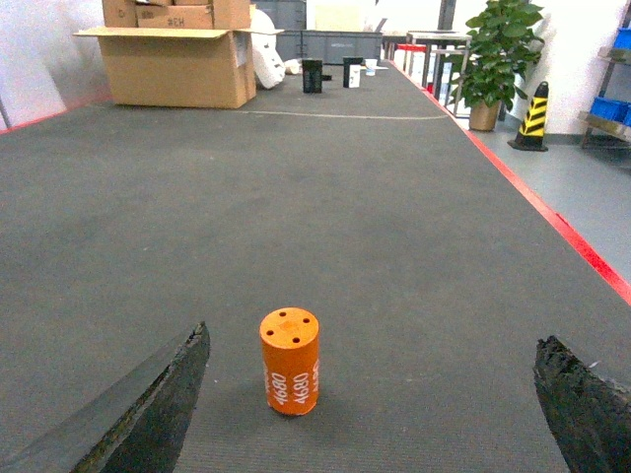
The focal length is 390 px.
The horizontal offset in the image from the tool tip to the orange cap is 1.4 in left.
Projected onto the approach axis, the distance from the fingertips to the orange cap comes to 5.8 in.
